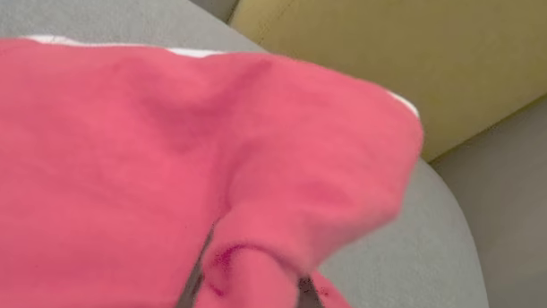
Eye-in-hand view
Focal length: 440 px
Quick one: point (475, 39) nearer the lens than point (117, 18)?
=> no
How far off is point (505, 127) from whoever took this picture, in millimetres?
=> around 531 mm
I need to know: is point (525, 296) over 250 mm from the camera?
=> yes
Checking: how far is point (447, 4) from my camera right now, in millimetres?
=> around 415 mm
ok so point (507, 92) and point (396, 277), which one is further away from the camera in this shot
=> point (507, 92)
Compute the norm of the vector from point (475, 39) to point (117, 18). [millimetres]
=> around 328 mm
